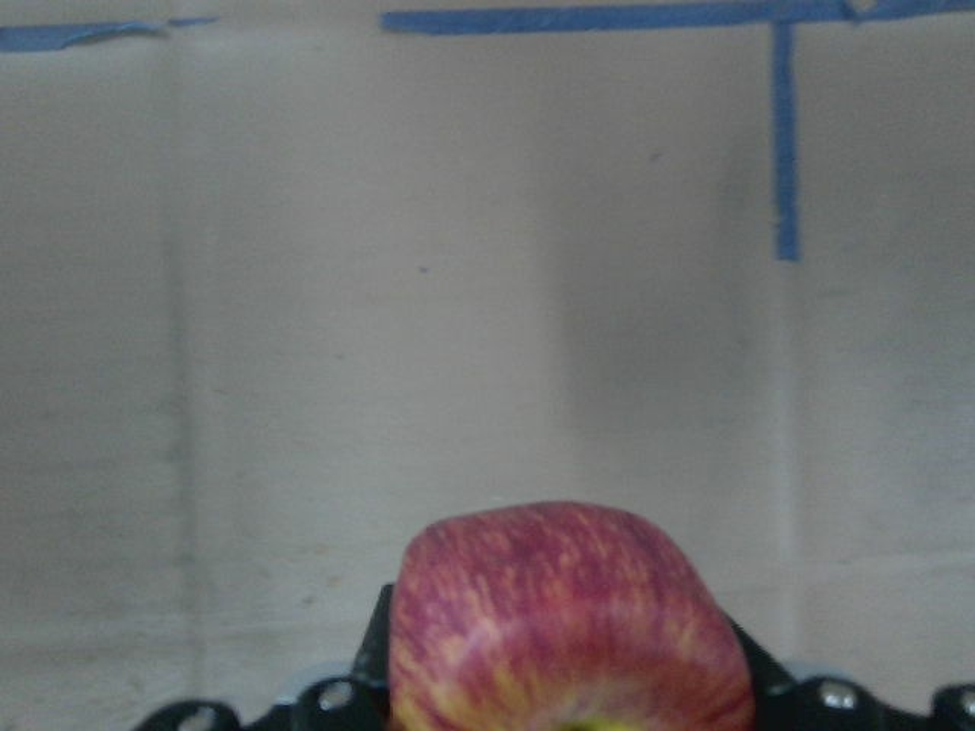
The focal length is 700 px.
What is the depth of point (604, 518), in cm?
14.8
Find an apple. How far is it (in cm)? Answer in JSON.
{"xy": [543, 616], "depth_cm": 13.0}
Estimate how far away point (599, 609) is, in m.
0.13
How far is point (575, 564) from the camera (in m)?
0.14
